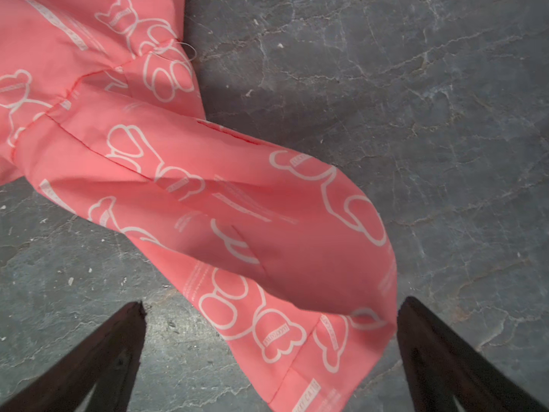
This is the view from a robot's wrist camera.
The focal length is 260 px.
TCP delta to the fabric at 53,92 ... left by 0.152 m, up by 0.058 m and forward by 0.122 m
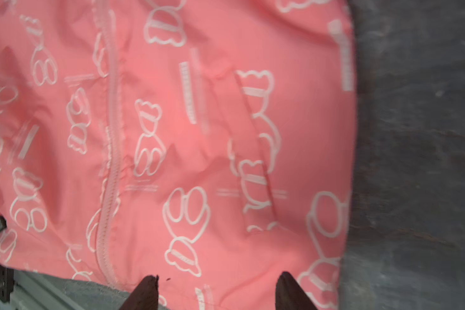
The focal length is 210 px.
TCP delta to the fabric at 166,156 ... left by 0.041 m, up by 0.021 m and forward by 0.101 m
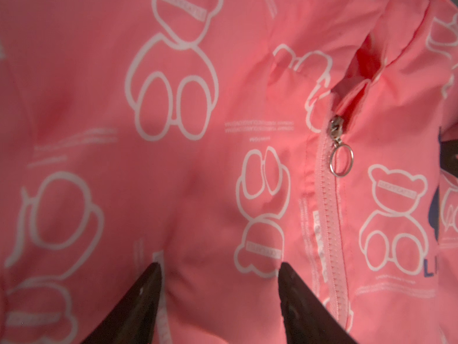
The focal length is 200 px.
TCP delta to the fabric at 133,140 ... left by 0.037 m, up by 0.057 m and forward by 0.020 m
